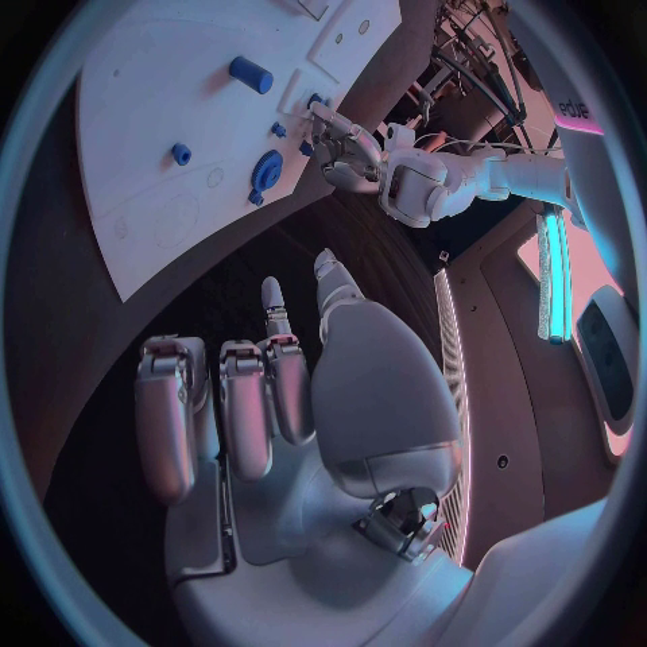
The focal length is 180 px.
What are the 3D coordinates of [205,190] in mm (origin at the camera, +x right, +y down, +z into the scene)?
(-139, -132, 176)

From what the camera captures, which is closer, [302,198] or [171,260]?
[171,260]

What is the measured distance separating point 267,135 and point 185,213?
0.459 ft

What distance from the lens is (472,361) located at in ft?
4.52

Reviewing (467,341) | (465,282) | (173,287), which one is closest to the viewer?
(173,287)

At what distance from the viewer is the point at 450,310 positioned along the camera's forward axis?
2.00m

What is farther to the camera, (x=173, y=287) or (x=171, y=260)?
(x=173, y=287)

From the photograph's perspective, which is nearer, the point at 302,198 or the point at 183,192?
the point at 183,192

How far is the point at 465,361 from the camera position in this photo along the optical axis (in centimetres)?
144.7

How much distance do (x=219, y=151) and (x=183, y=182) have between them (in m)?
0.05

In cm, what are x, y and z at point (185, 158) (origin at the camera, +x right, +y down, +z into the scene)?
(-10.9, -10.9, 10.1)

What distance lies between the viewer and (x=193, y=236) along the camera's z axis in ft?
0.69

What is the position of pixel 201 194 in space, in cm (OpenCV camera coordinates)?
(-14.3, -12.6, 17.4)

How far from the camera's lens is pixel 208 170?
15.6 cm

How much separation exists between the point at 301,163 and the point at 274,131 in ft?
0.54

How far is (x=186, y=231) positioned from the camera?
192mm

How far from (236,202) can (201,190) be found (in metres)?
0.09

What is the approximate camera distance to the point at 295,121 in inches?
8.53

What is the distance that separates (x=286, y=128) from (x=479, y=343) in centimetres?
209.6

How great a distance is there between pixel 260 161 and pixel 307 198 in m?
0.40

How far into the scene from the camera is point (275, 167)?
245mm

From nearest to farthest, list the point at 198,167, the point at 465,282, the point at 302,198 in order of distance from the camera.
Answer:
the point at 198,167 < the point at 302,198 < the point at 465,282

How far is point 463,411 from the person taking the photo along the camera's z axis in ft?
3.81
